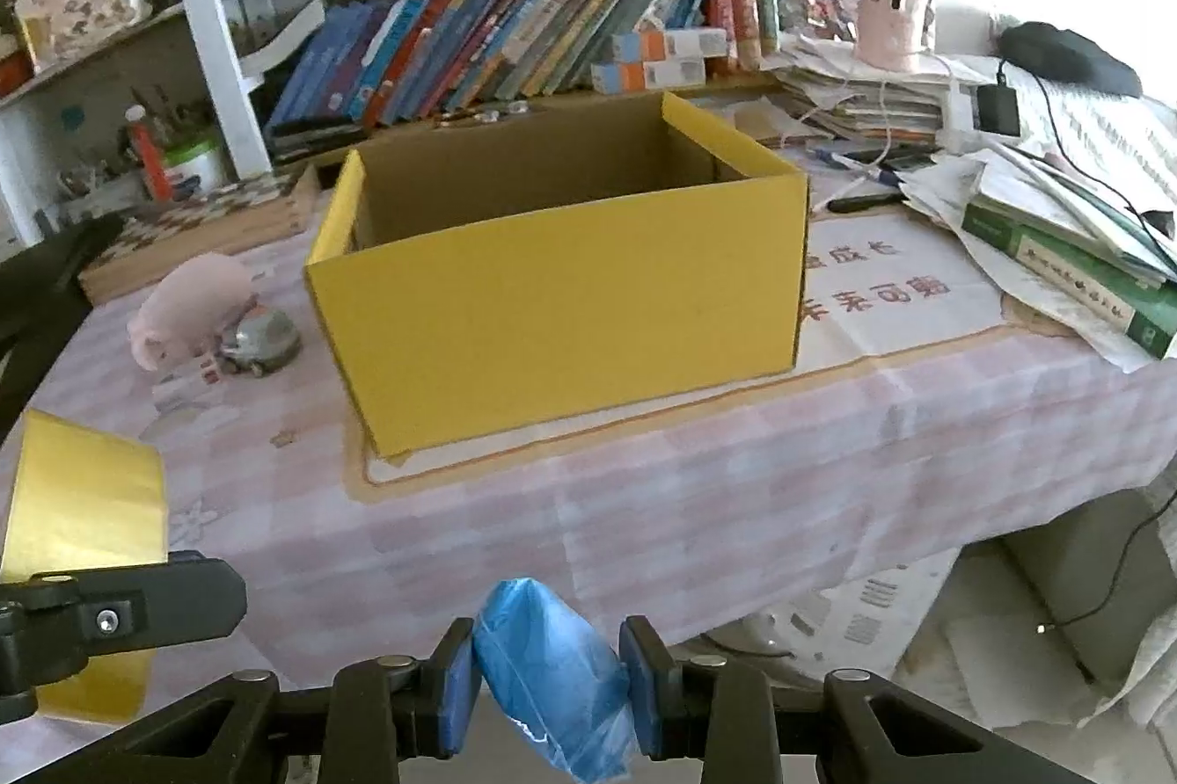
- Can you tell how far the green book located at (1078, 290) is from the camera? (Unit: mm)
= 367
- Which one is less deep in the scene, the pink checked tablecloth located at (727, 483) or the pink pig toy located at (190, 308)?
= pink checked tablecloth
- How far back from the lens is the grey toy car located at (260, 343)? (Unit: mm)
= 411
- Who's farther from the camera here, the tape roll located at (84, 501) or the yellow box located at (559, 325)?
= yellow box
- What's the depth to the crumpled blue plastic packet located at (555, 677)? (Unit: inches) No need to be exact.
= 5
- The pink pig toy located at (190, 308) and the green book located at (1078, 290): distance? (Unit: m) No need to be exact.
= 0.67
